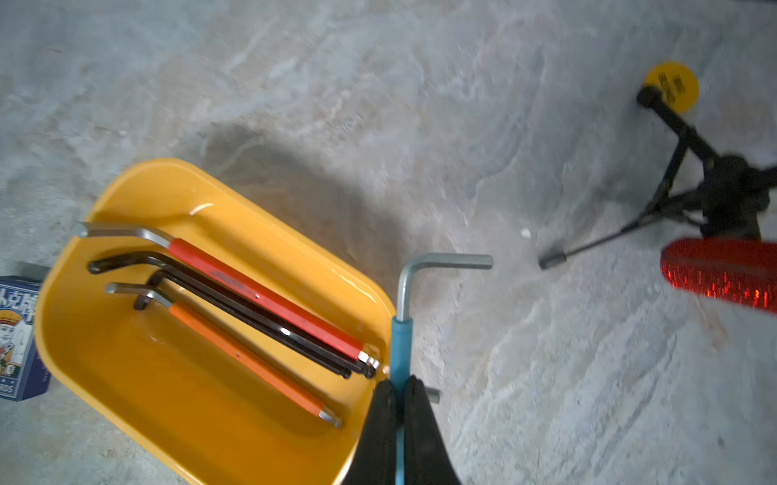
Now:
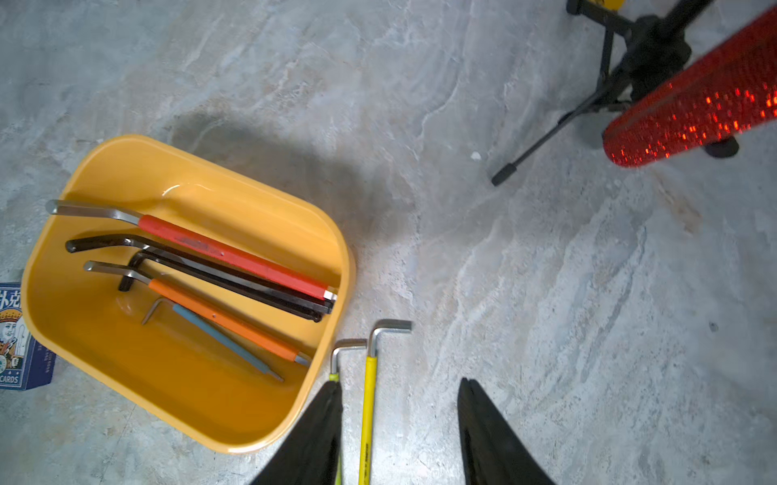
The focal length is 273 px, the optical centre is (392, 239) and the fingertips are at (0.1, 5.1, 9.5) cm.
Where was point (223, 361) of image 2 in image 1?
[240, 401]
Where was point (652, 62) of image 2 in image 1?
[731, 204]
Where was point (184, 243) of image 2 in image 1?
[216, 276]
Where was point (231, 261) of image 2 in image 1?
[265, 304]
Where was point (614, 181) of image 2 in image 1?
[654, 285]
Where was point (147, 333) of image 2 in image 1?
[163, 362]
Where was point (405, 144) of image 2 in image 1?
[456, 206]
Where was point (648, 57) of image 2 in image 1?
[729, 199]
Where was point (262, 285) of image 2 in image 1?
[294, 333]
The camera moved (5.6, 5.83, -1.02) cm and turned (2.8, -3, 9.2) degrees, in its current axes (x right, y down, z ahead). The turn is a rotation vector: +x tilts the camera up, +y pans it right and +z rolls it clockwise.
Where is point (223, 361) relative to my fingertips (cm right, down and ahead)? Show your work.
In image 1: (240, 401)
Lens distortion: small
Corrected for the turn = (240, 401) rotated by (-2.8, 3, -9.2) degrees = (282, 437)
Shift in y = 437 - 361 = 76 px
Pixels from centre = 437 - 239 = 198 px
Depth = (focal length * move down - pixels from centre * move ahead) / shift = (273 * 5.83 - 198 * (-1.02)) / 76 = (1591.59 - (-201.96)) / 76 = 1793.55 / 76 = 23.6 cm
Right of the camera ≈ -14.7 cm
Down from the camera ≈ 9.9 cm
Offset = (right, down, depth) - fingertips = (-14.7, 9.9, 23.6) - (0.1, 5.1, 9.5) = (-14.8, 4.8, 14.1) cm
Between the fingers? no
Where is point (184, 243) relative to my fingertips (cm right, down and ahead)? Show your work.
In image 1: (216, 276)
Lens distortion: small
Corrected for the turn = (216, 276) rotated by (-2.8, 3, -9.2) degrees = (243, 314)
Shift in y = 314 - 243 = 71 px
Pixels from centre = 314 - 239 = 75 px
Depth = (focal length * move down - pixels from centre * move ahead) / shift = (273 * 5.83 - 75 * (-1.02)) / 71 = (1591.59 - (-76.5)) / 71 = 1668.09 / 71 = 23.5 cm
Right of the camera = (x - centre x) * depth / focal length = (184 - 392) * 23.5 / 273 = -17.9 cm
Down from the camera = (y - centre y) * depth / focal length = (243 - 239) * 23.5 / 273 = 0.3 cm
Offset = (right, down, depth) - fingertips = (-17.9, 0.3, 23.5) - (0.1, 5.1, 9.5) = (-18.0, -4.8, 14.0) cm
Between the fingers? no
